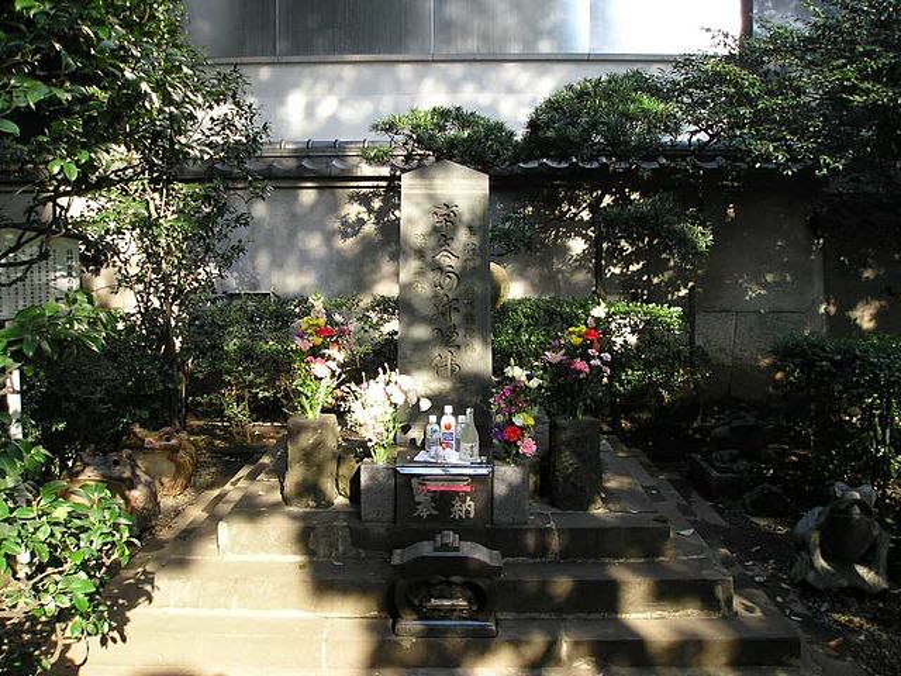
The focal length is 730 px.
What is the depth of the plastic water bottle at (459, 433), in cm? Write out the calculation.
Edges: (461, 414), (457, 451)
True span: about 30.3 cm
Apparent span = sqrt((461 - 457)^2 + (451 - 414)^2) = 37 px
Depth = focal length * true span / apparent span = 730 * 30.3 / 37 = 597.8 cm
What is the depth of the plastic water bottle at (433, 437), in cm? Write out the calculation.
Edges: (432, 414), (432, 459)
True span: about 35.7 cm
Apparent span = 459 - 414 = 45 px
Depth = focal length * true span / apparent span = 730 * 35.7 / 45 = 579.1 cm
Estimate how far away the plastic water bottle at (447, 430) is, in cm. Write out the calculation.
Edges: (447, 405), (447, 449)
True span: about 35.0 cm
Apparent span = 449 - 405 = 44 px
Depth = focal length * true span / apparent span = 730 * 35.0 / 44 = 580.7 cm
